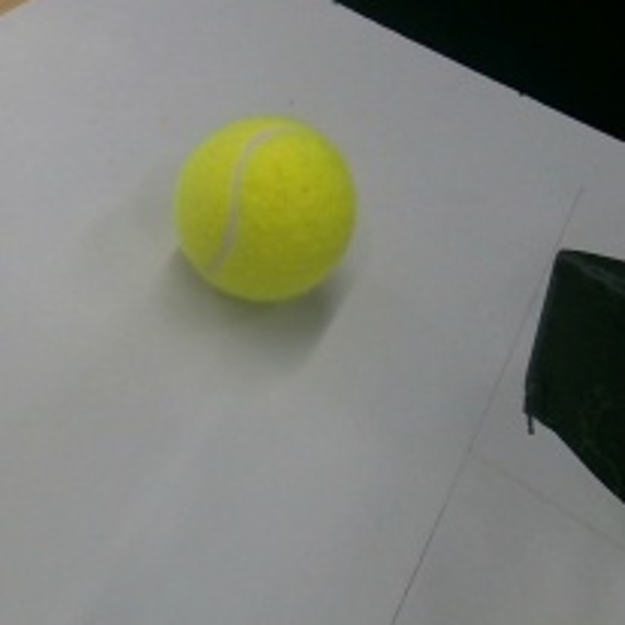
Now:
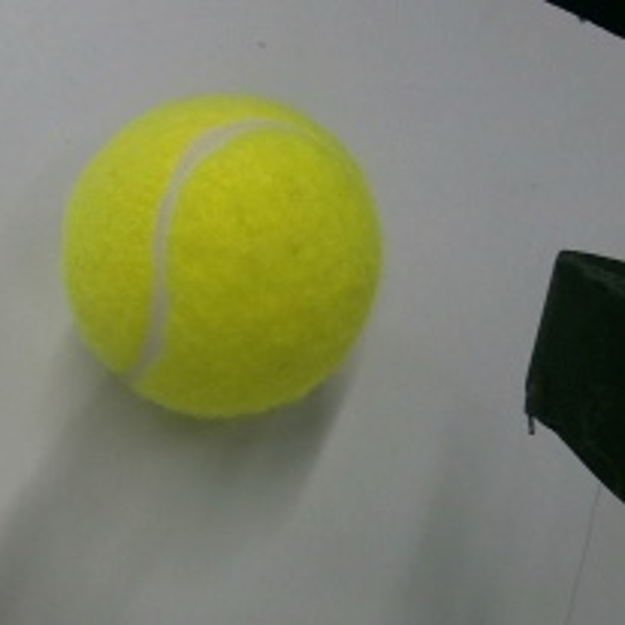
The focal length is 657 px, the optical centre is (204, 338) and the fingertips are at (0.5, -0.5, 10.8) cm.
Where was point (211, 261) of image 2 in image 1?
[262, 193]
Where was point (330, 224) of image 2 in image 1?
[325, 180]
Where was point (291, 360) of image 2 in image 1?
[303, 255]
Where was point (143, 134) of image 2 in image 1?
[227, 132]
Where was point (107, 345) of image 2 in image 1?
[201, 246]
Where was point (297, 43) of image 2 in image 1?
[315, 103]
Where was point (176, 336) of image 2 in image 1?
[242, 234]
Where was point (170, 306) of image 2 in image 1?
[239, 217]
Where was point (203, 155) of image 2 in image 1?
[260, 142]
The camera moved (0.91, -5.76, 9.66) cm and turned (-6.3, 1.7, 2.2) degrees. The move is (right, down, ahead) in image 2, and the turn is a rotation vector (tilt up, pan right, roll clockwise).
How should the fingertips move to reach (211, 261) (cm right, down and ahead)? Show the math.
In image 1: (262, 193)
Lens distortion: small
Without the rotation = (262, 193) rotated by (6.3, -1.7, -2.2) degrees = (237, 114)
Disparity in y = 114 − 261 = -147 px
Pixels from centre = 114 − 338 = -224 px
Depth = (focal length × move down − pixels from centre × move ahead) ÷ disparity = (657 × (-5.76) − (-224) × 9.66) ÷ (-147) = (-3784.32 − (-2163.84)) ÷ (-147) = -1620.48 ÷ (-147) = 11.0 cm
Right of the camera = (x − centre x) × depth ÷ focal length = (211 − 204) × 11.0 ÷ 657 = 0.1 cm
Down from the camera = (y − centre y) × depth ÷ focal length = (261 − 338) × 11.0 ÷ 657 = -1.3 cm
From the fingertips = (right, down, depth) − fingertips = (0.1, -1.3, 11.0) − (0.5, -0.5, 10.8) = (-0.4, -0.8, 0.2) cm
Between the fingers? yes
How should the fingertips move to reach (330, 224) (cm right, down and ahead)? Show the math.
In image 1: (325, 180)
Lens distortion: small
Without the rotation = (325, 180) rotated by (6.3, -1.7, -2.2) degrees = (301, 98)
Disparity in y = 98 − 224 = -126 px
Pixels from centre = 98 − 338 = -240 px
Depth = (focal length × move down − pixels from centre × move ahead) ÷ disparity = (657 × (-5.76) − (-240) × 9.66) ÷ (-126) = (-3784.32 − (-2318.4)) ÷ (-126) = -1465.92 ÷ (-126) = 11.6 cm
Right of the camera = (x − centre x) × depth ÷ focal length = (330 − 204) × 11.6 ÷ 657 = 2.2 cm
Down from the camera = (y − centre y) × depth ÷ focal length = (224 − 338) × 11.6 ÷ 657 = -2.0 cm
From the fingertips = (right, down, depth) − fingertips = (2.2, -2.0, 11.6) − (0.5, -0.5, 10.8) = (1.7, -1.5, 0.8) cm
Between the fingers? maybe
